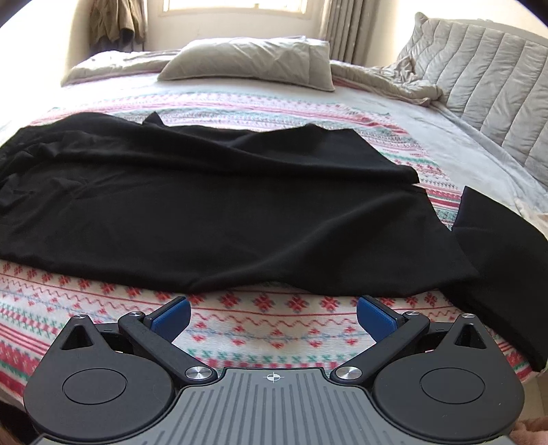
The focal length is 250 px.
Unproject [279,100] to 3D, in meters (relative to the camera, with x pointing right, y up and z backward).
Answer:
(0.012, 0.368, -0.620)

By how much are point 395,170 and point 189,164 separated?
0.307m

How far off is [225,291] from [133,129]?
31.7 centimetres

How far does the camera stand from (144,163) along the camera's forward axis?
0.307 meters

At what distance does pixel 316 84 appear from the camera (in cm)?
78.3

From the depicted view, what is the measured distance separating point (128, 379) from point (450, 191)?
531 mm

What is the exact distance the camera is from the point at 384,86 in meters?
0.954

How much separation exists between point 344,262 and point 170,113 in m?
0.487

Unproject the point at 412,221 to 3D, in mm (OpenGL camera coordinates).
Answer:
(175, 20, -294)

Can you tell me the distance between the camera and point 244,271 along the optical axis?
206 mm

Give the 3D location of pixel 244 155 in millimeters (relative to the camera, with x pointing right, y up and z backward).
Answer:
(-40, 108, -323)

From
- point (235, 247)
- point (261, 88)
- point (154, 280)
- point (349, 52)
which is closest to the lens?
point (154, 280)

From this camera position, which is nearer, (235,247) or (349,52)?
(235,247)

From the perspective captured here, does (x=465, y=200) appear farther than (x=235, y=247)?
Yes

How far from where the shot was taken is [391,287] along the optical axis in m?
0.220

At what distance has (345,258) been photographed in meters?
0.239

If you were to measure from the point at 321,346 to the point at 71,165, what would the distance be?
1.376 feet

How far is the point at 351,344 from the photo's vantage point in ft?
0.600

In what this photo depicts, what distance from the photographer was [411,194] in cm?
34.1

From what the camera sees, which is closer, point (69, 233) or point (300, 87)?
point (69, 233)

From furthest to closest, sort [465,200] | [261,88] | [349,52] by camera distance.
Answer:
[349,52]
[261,88]
[465,200]

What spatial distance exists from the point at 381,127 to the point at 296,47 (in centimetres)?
52.2

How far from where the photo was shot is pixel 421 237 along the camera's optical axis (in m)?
0.271
